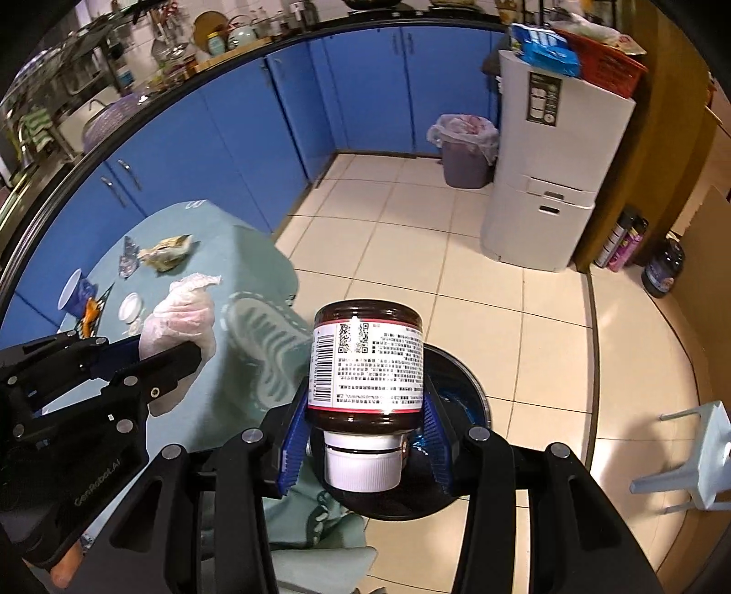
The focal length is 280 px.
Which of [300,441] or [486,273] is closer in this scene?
[300,441]

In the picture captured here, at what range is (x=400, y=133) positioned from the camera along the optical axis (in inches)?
48.05

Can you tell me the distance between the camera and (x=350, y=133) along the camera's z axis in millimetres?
1308

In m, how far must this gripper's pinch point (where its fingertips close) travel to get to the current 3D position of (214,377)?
0.149

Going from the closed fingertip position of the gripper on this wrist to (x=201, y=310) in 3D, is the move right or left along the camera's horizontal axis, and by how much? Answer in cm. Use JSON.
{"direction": "left", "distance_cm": 8.4}

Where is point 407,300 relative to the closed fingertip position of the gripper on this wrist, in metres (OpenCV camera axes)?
(0.135, -0.066, 0.775)

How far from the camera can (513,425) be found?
649 mm

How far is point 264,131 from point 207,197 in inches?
14.92

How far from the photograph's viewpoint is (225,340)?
223 millimetres

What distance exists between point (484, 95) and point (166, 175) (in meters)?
1.265

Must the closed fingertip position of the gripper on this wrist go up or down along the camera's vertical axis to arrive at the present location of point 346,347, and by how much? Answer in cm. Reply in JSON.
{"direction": "up", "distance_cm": 2.4}

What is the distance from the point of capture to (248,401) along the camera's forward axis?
0.257m

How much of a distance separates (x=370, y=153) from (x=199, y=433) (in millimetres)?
1573

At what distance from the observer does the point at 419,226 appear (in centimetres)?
106.8

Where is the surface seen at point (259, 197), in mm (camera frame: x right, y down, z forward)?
(-413, -437, 977)

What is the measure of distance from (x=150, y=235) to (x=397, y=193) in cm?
105.7

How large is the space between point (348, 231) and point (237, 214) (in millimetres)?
449

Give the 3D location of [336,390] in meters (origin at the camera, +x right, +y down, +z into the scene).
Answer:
(-0.009, 0.026, 0.087)

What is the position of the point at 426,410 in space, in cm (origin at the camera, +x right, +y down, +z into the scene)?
(2.2, 3.7, 9.7)

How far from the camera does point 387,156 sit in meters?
1.380

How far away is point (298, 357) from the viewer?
1.297 feet

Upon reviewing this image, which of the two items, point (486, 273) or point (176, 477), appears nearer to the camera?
point (176, 477)

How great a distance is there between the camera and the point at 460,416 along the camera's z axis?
8.8 cm

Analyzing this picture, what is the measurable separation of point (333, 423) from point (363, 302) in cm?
4.2

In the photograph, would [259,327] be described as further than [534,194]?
No

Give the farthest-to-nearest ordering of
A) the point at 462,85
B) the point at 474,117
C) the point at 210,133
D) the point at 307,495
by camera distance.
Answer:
the point at 474,117, the point at 462,85, the point at 210,133, the point at 307,495

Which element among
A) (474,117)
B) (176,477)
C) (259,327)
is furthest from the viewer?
(474,117)
